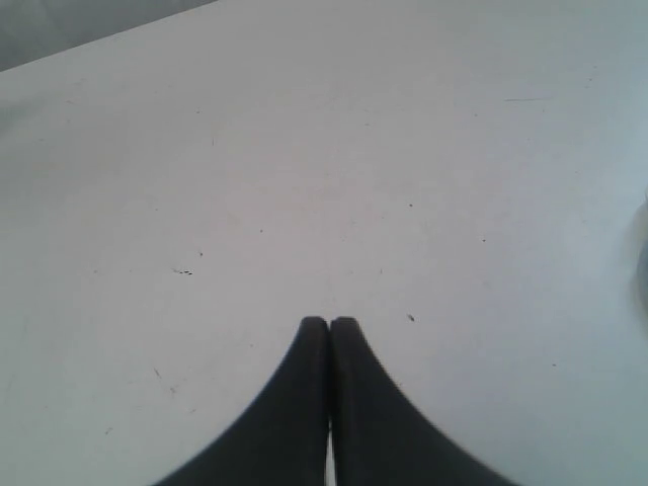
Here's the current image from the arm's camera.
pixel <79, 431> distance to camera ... 10.2 inches
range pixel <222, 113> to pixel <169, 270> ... 7.1 inches
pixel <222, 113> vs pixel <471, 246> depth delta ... 6.6 inches
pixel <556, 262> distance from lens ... 10.4 inches
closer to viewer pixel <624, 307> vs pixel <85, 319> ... pixel <624, 307>
